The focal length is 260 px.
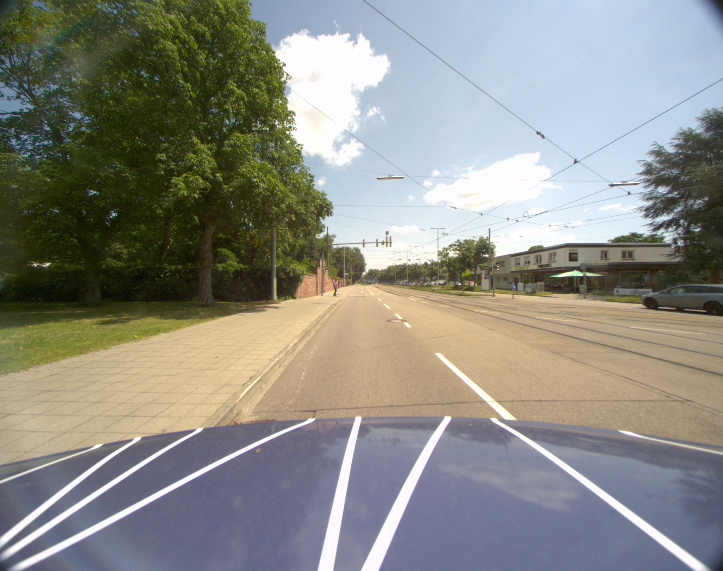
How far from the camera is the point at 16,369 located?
14.5 ft

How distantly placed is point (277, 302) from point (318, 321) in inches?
303

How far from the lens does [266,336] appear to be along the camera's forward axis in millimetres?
7531

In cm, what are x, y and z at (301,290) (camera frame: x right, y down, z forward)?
(-463, 39, 2028)

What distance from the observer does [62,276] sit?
1727 centimetres

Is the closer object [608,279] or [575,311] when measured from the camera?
[575,311]

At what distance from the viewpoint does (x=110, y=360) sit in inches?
200

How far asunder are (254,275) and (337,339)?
12.8m

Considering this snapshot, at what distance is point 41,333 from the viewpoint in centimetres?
711

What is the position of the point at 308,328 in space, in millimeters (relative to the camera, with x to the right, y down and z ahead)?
(-1805, 1459, 9025)

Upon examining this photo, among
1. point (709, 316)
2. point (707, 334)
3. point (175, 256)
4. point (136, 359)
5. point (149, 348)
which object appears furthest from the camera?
point (175, 256)

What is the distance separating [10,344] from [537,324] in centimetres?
1457

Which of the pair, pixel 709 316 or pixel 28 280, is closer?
pixel 709 316

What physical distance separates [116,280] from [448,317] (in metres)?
20.3

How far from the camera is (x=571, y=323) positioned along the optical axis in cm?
970

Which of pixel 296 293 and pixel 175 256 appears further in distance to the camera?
pixel 175 256

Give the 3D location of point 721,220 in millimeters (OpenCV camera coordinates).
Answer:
(32862, -5882, 24509)

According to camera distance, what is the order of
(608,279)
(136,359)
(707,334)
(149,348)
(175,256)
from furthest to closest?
(608,279) → (175,256) → (707,334) → (149,348) → (136,359)

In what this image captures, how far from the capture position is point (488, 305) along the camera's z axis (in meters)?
15.8

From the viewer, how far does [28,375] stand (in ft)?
13.9

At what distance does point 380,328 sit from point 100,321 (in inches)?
388

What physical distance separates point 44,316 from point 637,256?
57911mm

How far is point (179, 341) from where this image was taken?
659 cm
